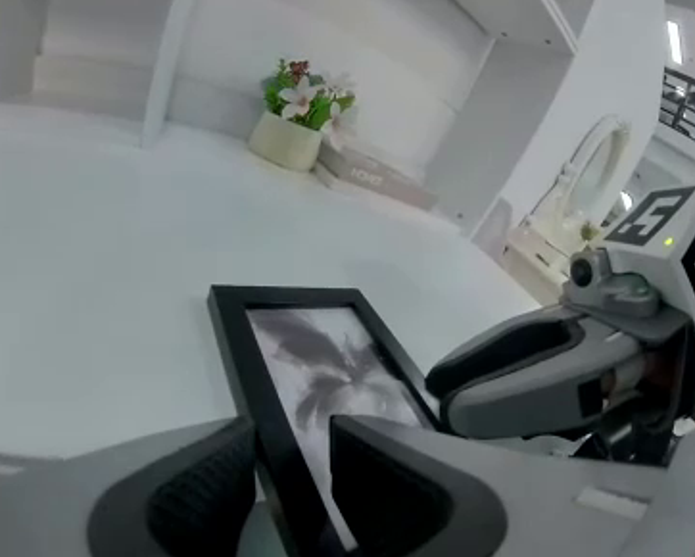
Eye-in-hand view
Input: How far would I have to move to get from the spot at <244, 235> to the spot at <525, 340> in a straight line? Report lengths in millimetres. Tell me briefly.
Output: approx 235 millimeters
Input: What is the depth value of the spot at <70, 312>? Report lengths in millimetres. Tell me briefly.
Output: Depth: 107 millimeters.
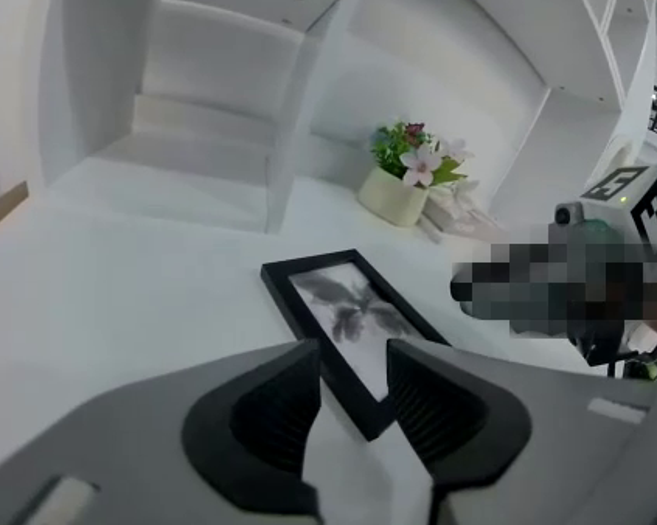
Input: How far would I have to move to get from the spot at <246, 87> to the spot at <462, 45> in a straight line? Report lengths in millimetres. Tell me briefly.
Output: approx 476 millimeters
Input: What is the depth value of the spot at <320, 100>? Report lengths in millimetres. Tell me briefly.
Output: Depth: 382 millimeters.
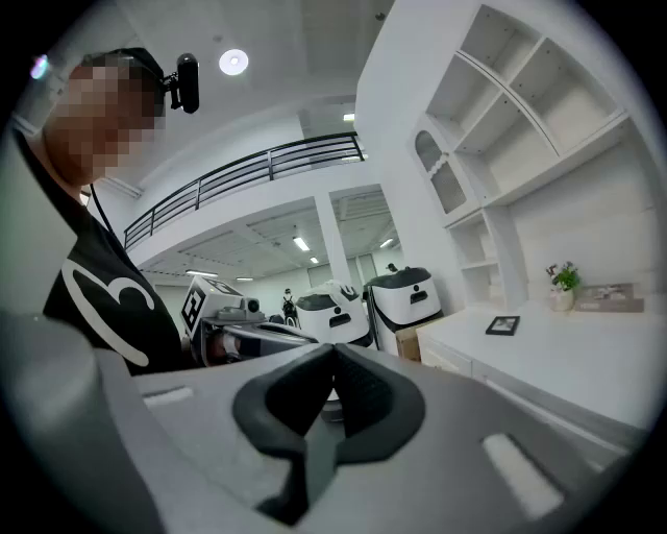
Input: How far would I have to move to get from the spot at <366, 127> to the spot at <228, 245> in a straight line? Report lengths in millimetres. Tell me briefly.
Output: approx 3432 millimeters
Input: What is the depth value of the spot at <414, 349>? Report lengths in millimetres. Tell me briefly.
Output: Depth: 872 millimeters.
